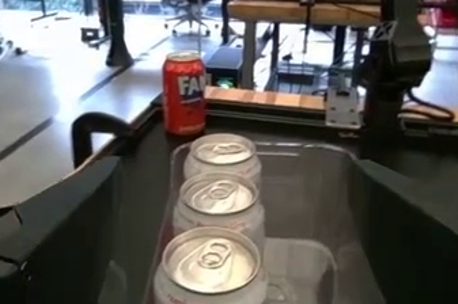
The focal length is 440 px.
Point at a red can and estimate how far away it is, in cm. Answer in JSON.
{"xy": [182, 67], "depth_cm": 65.7}
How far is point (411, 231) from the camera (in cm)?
8.0
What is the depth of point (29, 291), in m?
0.060
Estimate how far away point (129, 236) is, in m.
0.476
